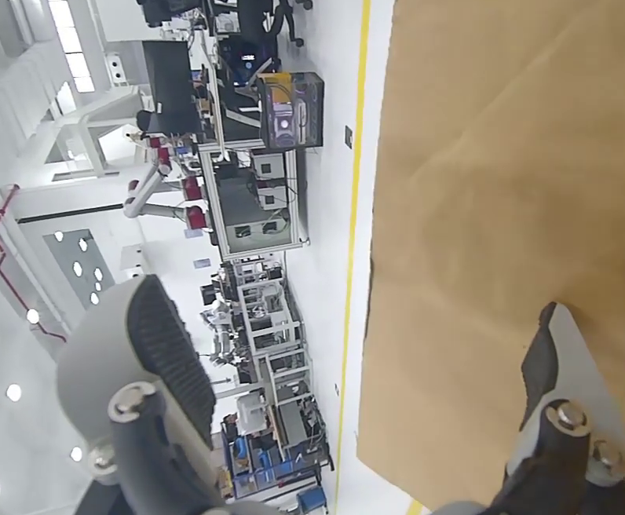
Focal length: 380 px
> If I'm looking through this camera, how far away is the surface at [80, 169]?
Its depth is about 7.59 m.
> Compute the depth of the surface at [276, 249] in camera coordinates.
Somewhere near 3.91 m.
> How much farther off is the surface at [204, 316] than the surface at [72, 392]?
Roughly 5.92 m.
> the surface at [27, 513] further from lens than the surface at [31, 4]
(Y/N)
N.
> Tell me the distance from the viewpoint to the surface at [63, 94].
Roughly 7.38 m.
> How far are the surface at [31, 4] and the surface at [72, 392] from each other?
Roughly 9.30 m in a straight line.
